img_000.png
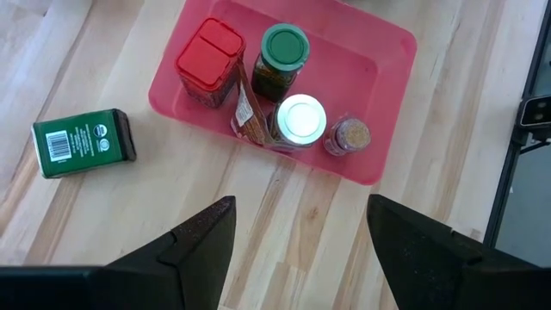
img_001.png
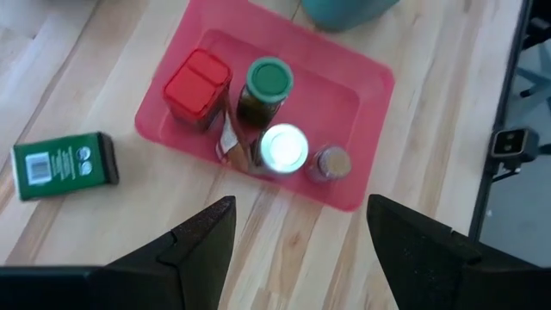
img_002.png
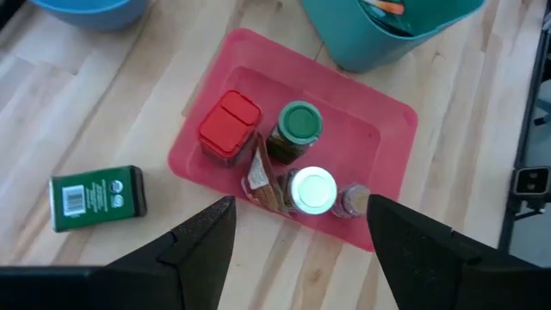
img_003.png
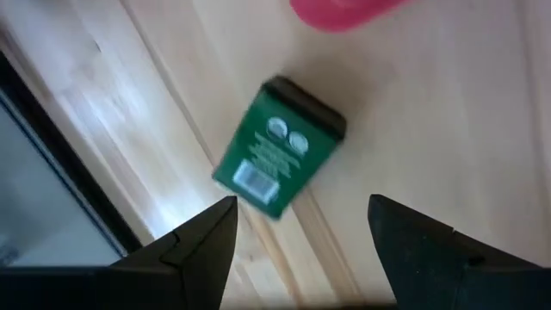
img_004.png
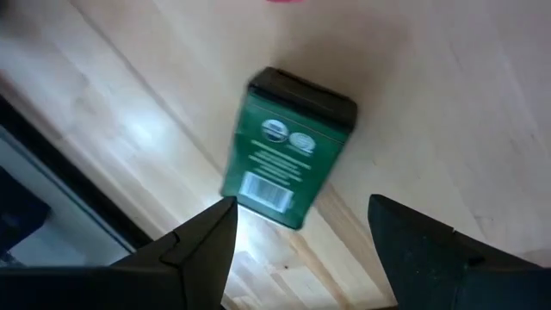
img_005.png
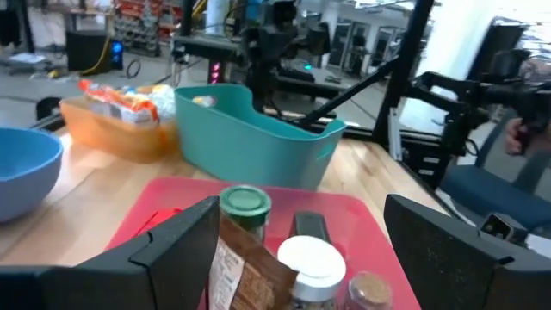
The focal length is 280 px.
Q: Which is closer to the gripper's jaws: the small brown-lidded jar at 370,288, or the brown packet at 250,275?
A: The brown packet.
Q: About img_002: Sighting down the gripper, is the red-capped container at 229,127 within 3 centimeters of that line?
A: No.
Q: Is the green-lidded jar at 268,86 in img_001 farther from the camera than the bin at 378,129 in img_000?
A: No.
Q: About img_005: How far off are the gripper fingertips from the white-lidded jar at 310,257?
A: 8.5 centimeters.
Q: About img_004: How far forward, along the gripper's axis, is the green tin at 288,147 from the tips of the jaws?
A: 4.3 centimeters.
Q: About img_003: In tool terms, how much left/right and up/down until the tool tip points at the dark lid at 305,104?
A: Right 0.6 centimeters; up 2.9 centimeters.
